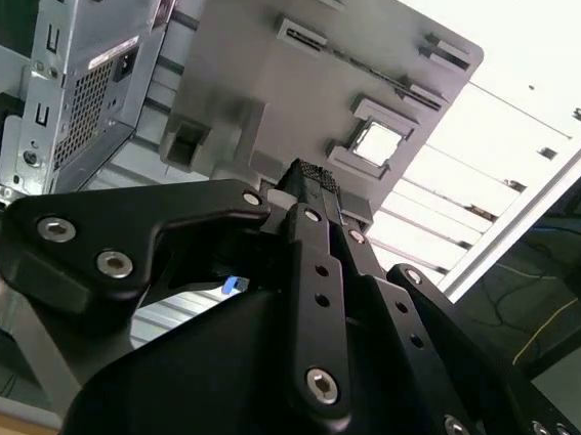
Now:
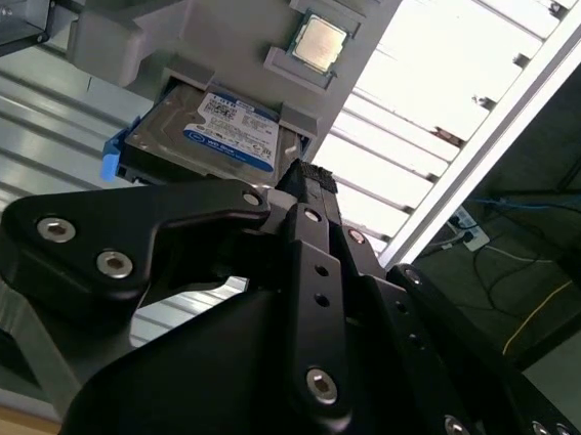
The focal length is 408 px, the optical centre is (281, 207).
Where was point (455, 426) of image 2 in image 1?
on the gripper
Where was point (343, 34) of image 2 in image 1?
[398, 137]
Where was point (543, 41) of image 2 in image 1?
[569, 139]
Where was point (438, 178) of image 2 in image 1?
[471, 246]
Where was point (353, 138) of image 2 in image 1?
[398, 213]
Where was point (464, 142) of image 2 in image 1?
[496, 217]
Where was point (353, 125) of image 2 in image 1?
[400, 204]
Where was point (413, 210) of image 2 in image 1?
[448, 271]
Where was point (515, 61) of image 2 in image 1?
[542, 153]
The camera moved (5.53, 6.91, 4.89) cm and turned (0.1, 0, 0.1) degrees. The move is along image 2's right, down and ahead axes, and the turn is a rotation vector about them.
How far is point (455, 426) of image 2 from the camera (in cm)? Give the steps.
Match in image 1: it moves with the camera, so can't triangulate
Estimated depth: about 6.8 cm
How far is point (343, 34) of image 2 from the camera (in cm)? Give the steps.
Match in image 1: (398, 137)
Lens distortion: small
Without the rotation = (398, 137) rotated by (-0.1, 0, -0.1) degrees = (398, 138)
Shift in y = 138 - 34 = 104 px
Pixels from centre = 138 - 207 = -69 px
Depth = (focal length * move down - pixels from centre * move ahead) / shift = (408 * 6.91 - (-69) * 4.89) / 104 = (2819.28 - (-337.41)) / 104 = 3156.69 / 104 = 30.4 cm
